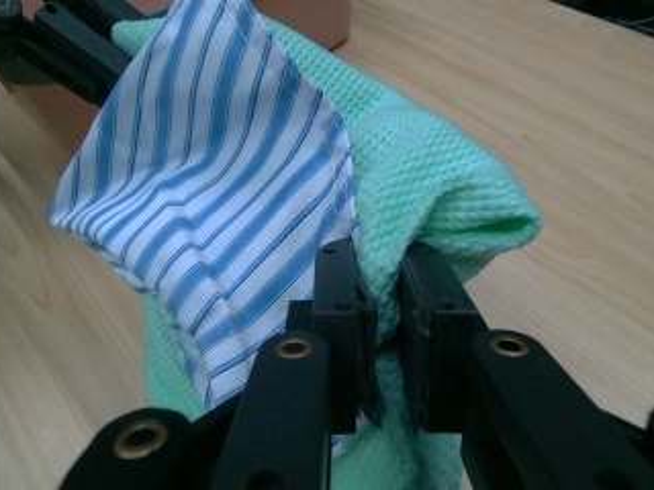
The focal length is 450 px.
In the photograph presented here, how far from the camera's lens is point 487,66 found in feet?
1.159

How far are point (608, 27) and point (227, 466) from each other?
46.9 cm

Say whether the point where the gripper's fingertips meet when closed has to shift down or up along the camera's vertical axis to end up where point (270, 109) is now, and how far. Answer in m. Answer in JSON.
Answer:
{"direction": "up", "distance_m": 0.042}

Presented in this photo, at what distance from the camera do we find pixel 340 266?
85mm

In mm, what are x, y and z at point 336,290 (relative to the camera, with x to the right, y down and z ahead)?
(2, 8, 78)

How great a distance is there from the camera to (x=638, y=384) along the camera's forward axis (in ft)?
0.654

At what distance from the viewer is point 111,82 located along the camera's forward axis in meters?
0.137

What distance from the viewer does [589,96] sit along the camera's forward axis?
12.75 inches

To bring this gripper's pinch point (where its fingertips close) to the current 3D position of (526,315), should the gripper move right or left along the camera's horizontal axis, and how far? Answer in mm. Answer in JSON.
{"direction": "right", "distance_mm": 90}

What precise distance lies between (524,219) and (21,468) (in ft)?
0.734

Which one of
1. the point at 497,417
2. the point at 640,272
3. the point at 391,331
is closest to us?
the point at 497,417

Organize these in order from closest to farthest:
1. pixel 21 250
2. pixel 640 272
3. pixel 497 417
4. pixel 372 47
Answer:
pixel 497 417
pixel 640 272
pixel 21 250
pixel 372 47

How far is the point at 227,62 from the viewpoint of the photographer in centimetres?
11.6

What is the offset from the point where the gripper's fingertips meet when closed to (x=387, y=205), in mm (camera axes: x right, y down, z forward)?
(0, -14, -23)

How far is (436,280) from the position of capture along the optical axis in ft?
0.262

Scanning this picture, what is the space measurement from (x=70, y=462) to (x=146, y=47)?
0.175m

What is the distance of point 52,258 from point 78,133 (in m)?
0.077

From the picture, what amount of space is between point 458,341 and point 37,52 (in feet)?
0.474

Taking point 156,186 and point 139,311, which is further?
point 139,311

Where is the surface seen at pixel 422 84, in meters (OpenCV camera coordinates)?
(0.074, -0.125, 0.343)

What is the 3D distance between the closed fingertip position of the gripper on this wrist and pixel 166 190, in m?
0.064

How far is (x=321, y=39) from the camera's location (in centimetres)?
35.4

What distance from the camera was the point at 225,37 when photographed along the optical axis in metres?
0.112

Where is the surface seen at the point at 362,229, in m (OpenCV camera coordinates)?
(0.007, -0.003, 0.091)

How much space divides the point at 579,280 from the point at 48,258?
29.8 cm

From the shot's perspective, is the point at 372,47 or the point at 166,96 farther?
the point at 372,47

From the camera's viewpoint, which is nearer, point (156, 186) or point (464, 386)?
point (464, 386)
